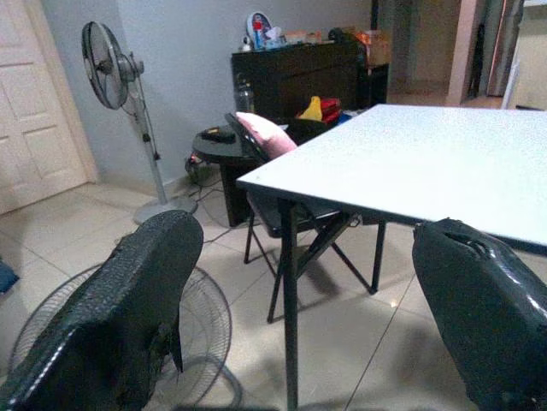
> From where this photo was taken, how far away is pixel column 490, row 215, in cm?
Approx. 44.6 cm.
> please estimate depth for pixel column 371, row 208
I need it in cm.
Approx. 48.3 cm.
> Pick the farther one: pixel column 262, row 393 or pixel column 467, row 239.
Pixel column 262, row 393.
